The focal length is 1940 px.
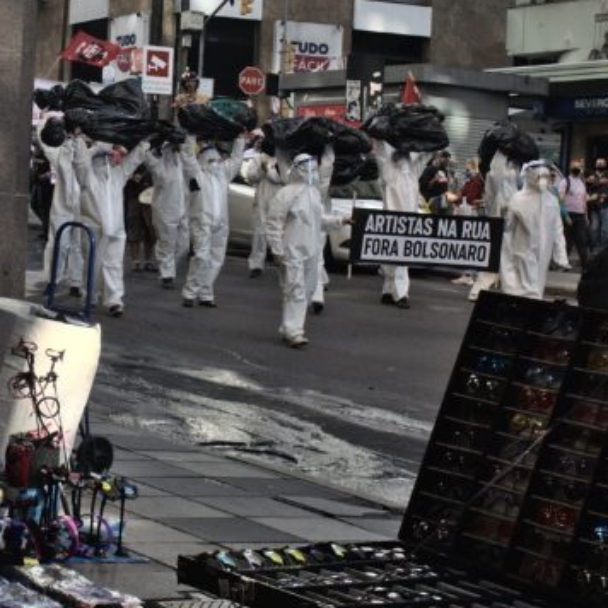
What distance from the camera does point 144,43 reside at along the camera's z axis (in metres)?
59.4

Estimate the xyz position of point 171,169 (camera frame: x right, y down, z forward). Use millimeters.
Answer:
(-1768, -1789, 26018)

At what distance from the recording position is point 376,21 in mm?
60840

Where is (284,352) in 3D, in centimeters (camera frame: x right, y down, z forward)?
(-19, 47, 1884)

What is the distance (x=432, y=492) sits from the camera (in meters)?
5.11

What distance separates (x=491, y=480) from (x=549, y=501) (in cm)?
19

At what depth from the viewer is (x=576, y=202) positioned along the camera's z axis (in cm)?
3266

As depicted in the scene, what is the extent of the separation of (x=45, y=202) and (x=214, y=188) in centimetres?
735

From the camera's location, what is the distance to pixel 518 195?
77.9ft

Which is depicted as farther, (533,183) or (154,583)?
(533,183)

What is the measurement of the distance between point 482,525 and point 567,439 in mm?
315

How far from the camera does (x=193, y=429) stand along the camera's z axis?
45.7ft

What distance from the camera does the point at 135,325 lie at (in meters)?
20.3

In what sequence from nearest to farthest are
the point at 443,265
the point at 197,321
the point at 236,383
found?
1. the point at 443,265
2. the point at 236,383
3. the point at 197,321

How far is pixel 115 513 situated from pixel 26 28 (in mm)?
2834

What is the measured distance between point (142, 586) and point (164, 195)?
17.9 m

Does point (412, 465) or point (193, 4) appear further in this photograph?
point (193, 4)

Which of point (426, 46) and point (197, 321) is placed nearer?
point (197, 321)

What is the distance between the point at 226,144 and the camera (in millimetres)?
26175

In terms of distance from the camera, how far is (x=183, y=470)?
11.6 m

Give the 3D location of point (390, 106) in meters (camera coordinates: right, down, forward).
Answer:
(1.09, -2.48, 24.57)

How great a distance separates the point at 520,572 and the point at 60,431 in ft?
17.5

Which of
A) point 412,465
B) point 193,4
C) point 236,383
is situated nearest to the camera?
point 412,465
